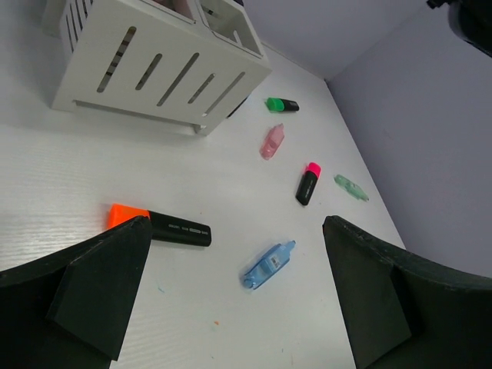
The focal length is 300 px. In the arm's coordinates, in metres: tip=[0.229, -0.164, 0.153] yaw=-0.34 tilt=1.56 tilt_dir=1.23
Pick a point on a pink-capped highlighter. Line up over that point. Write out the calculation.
Pink-capped highlighter: at (307, 184)
Spot straight below the gripper: (120, 299)
Gap right in the image: about 0.251 m
Gap up in the image: about 0.243 m
Image right, in the arm's axes = (cos(yaw), sin(yaw)) = (cos(-0.34), sin(-0.34)) = (0.943, -0.333)
Image up, in the arm's axes = (-sin(yaw), cos(yaw)) = (0.333, 0.943)
Move = gap right * image right + gap up * image up = 0.251 * (0.943, -0.333) + 0.243 * (0.333, 0.943) = (0.318, 0.146) m
Goal = tip + move = (0.229, -0.164) + (0.318, 0.146) = (0.547, -0.018) m
Distance to move = sqrt(0.318^2 + 0.146^2) = 0.350 m
Lined up before moving (within 0.02 m)? 0.350 >= 0.02, so no
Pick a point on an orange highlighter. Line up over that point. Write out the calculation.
Orange highlighter: at (157, 224)
Spot straight below the gripper: (120, 299)
Gap right in the image: about 0.011 m
Gap up in the image: about 0.068 m
Image right, in the arm's axes = (cos(yaw), sin(yaw)) = (cos(-0.34), sin(-0.34)) = (0.943, -0.333)
Image up, in the arm's axes = (-sin(yaw), cos(yaw)) = (0.333, 0.943)
Move = gap right * image right + gap up * image up = 0.011 * (0.943, -0.333) + 0.068 * (0.333, 0.943) = (0.033, 0.060) m
Goal = tip + move = (0.229, -0.164) + (0.033, 0.060) = (0.262, -0.104) m
Distance to move = sqrt(0.033^2 + 0.060^2) = 0.068 m
Lined up before moving (within 0.02 m)? 0.068 >= 0.02, so no
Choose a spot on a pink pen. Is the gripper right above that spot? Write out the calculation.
Pink pen: at (273, 141)
Spot straight below the gripper: (120, 299)
Gap right in the image: about 0.175 m
Gap up in the image: about 0.294 m
Image right, in the arm's axes = (cos(yaw), sin(yaw)) = (cos(-0.34), sin(-0.34)) = (0.943, -0.333)
Image up, in the arm's axes = (-sin(yaw), cos(yaw)) = (0.333, 0.943)
Move = gap right * image right + gap up * image up = 0.175 * (0.943, -0.333) + 0.294 * (0.333, 0.943) = (0.263, 0.219) m
Goal = tip + move = (0.229, -0.164) + (0.263, 0.219) = (0.492, 0.055) m
Distance to move = sqrt(0.263^2 + 0.219^2) = 0.342 m
Lined up (within 0.02 m)? 0.342 >= 0.02, so no
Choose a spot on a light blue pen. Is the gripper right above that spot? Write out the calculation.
Light blue pen: at (268, 265)
Spot straight below the gripper: (120, 299)
Gap right in the image: about 0.156 m
Gap up in the image: about 0.071 m
Image right, in the arm's axes = (cos(yaw), sin(yaw)) = (cos(-0.34), sin(-0.34)) = (0.943, -0.333)
Image up, in the arm's axes = (-sin(yaw), cos(yaw)) = (0.333, 0.943)
Move = gap right * image right + gap up * image up = 0.156 * (0.943, -0.333) + 0.071 * (0.333, 0.943) = (0.171, 0.015) m
Goal = tip + move = (0.229, -0.164) + (0.171, 0.015) = (0.400, -0.149) m
Distance to move = sqrt(0.171^2 + 0.015^2) = 0.172 m
Lined up (within 0.02 m)? 0.172 >= 0.02, so no
